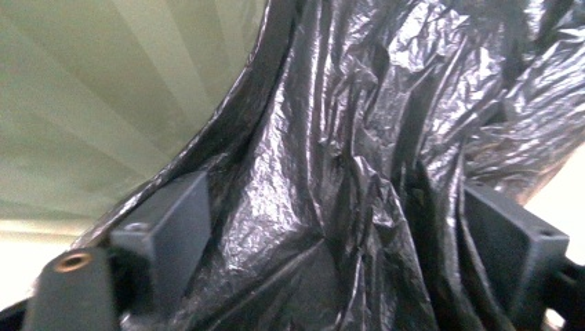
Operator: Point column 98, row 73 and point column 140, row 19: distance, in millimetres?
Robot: 34 millimetres
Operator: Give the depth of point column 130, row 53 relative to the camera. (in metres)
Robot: 0.144 metres
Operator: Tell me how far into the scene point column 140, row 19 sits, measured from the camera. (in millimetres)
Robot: 150 millimetres
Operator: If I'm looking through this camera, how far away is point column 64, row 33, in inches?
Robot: 5.8 inches
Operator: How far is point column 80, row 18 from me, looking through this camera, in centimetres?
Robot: 15.0 centimetres
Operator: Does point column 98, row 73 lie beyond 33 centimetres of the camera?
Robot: No
